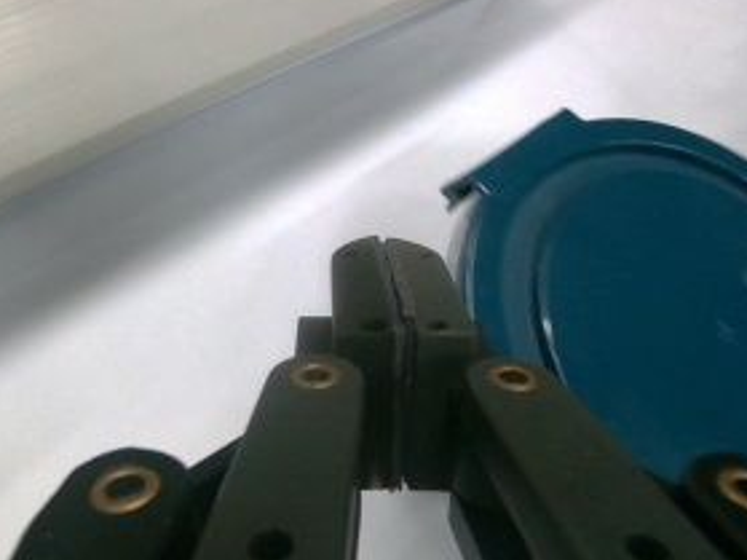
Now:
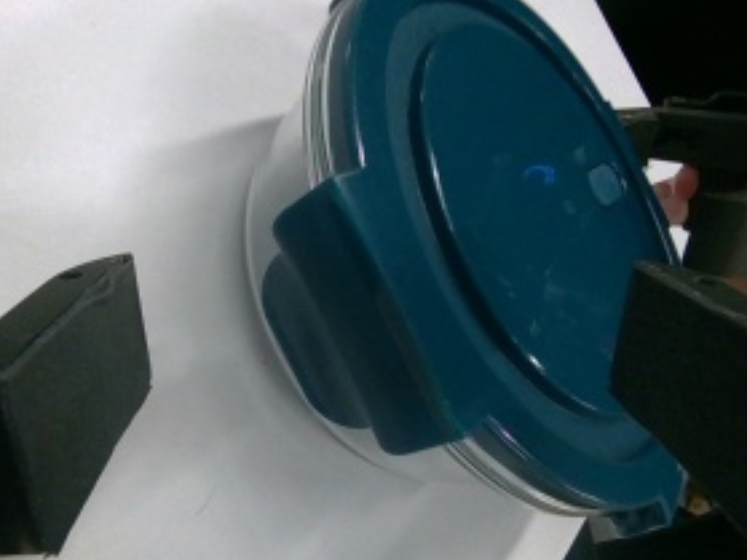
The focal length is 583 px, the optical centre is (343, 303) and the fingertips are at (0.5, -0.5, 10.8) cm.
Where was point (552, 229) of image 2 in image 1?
[704, 361]
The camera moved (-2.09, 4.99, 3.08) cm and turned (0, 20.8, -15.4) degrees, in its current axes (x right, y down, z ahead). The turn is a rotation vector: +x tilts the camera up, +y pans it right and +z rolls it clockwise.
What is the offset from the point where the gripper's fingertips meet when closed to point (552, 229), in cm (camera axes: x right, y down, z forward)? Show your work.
In image 1: (704, 361)
Lens distortion: small
Without the rotation = (704, 361) rotated by (0, -20.8, 15.4) degrees = (435, 409)
Disparity in y = 409 - 229 = 180 px
Pixels from centre = 409 - 303 = 106 px
Depth = (focal length · move down - pixels from centre · move ahead) / disparity = (583 · 4.99 - 106 · 3.08) / 180 = (2909.17 - 326.48) / 180 = 2582.69 / 180 = 14.3 cm
Right of the camera = (x - centre x) · depth / focal length = (552 - 343) · 14.3 / 583 = 5.1 cm
Down from the camera = (y - centre y) · depth / focal length = (229 - 303) · 14.3 / 583 = -1.8 cm
Offset = (right, down, depth) - fingertips = (5.1, -1.8, 14.3) - (0.5, -0.5, 10.8) = (4.6, -1.3, 3.5) cm
Between the fingers? no
